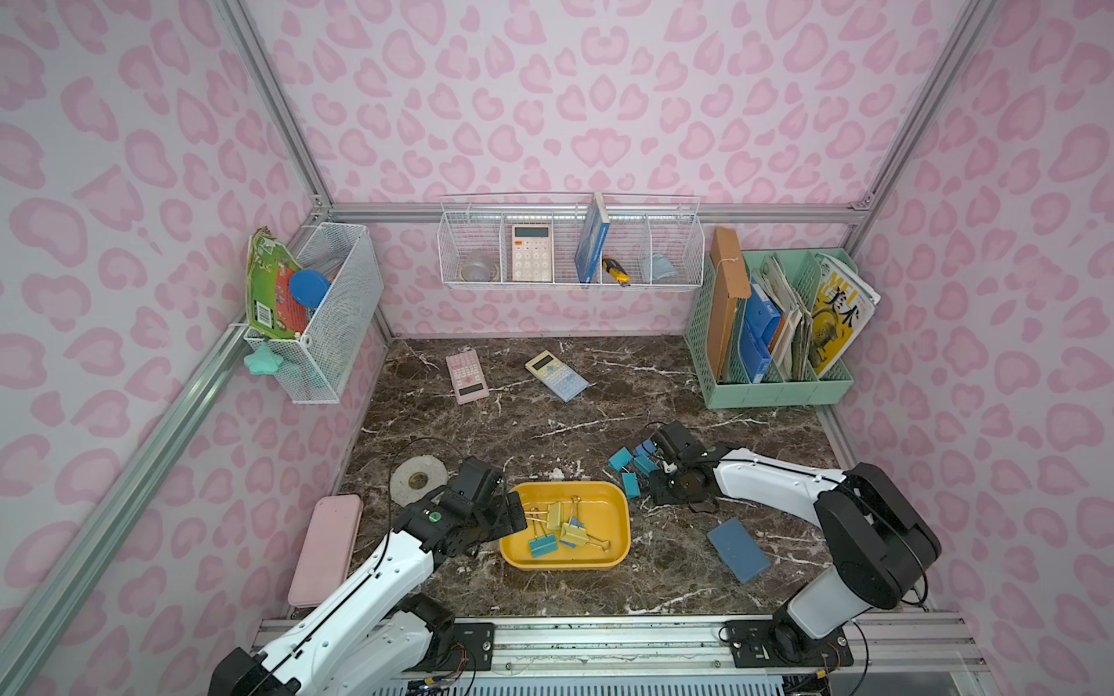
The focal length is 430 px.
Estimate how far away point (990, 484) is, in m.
0.727
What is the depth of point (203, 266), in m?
0.671
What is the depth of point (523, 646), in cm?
76.3
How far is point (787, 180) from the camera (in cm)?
93.9
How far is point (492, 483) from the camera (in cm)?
65.1
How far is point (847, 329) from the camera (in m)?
0.981
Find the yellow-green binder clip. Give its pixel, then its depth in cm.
(553, 516), 88.4 cm
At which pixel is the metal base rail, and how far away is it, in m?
(944, 650), 0.735 m
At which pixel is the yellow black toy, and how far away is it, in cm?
(617, 272), 95.1 cm
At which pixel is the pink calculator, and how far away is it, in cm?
(466, 374), 113.1 cm
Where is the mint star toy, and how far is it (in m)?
(261, 361), 0.635 m
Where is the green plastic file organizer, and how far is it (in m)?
(765, 329), 0.977 m
